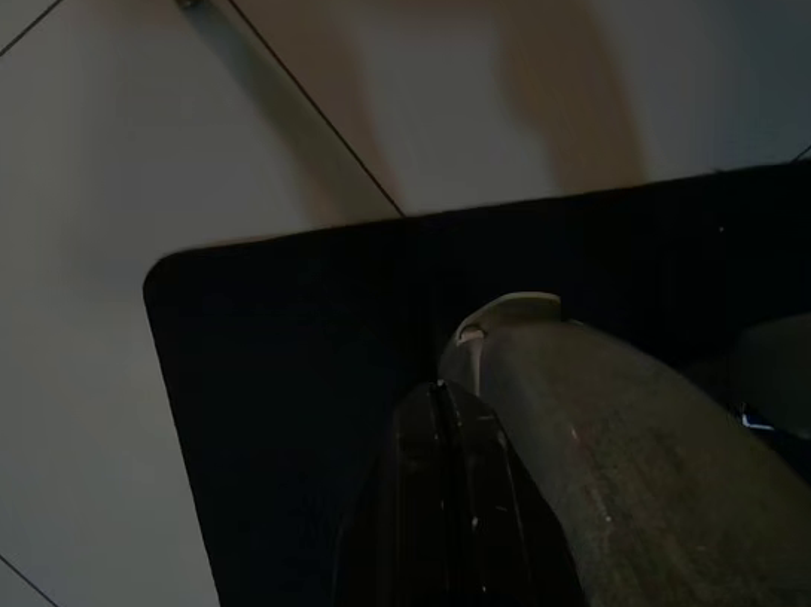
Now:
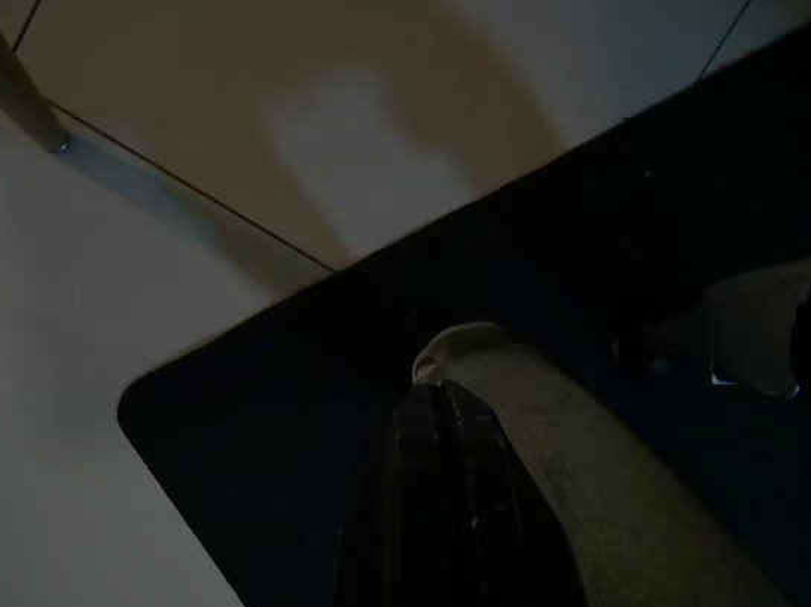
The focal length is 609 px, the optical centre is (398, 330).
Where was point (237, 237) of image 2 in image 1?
[322, 149]
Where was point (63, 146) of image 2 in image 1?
[190, 1]
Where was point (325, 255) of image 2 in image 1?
[399, 197]
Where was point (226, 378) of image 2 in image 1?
[262, 282]
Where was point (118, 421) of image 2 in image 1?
[142, 292]
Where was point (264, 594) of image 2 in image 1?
[222, 508]
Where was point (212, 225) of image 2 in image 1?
[302, 129]
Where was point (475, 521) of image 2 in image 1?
on the gripper
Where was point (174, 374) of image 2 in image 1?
[213, 260]
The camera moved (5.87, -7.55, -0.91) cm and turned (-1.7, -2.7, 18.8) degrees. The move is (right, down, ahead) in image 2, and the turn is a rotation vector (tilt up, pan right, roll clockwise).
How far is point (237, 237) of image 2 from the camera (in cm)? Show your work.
Same point in image 1: (322, 149)
Lens distortion: small
With the camera's turn undone = (322, 149) rotated by (1.7, 2.7, -18.8) degrees = (293, 160)
Disparity in y = 160 - 237 = -77 px
Pixels from centre = 160 - 330 = -170 px
Depth = (focal length * move down - pixels from centre * move ahead) / disparity = (609 * (-7.55) - (-170) * (-0.91)) / (-77) = (-4597.95 - 154.7) / (-77) = -4752.65 / (-77) = 61.7 cm
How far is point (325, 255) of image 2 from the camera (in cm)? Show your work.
Same point in image 1: (399, 197)
Lens distortion: small
With the camera's turn undone = (399, 197) rotated by (1.7, 2.7, -18.8) degrees = (381, 180)
Disparity in y = 180 - 255 = -75 px
Pixels from centre = 180 - 330 = -150 px
Depth = (focal length * move down - pixels from centre * move ahead) / disparity = (609 * (-7.55) - (-150) * (-0.91)) / (-75) = (-4597.95 - 136.5) / (-75) = -4734.45 / (-75) = 63.1 cm
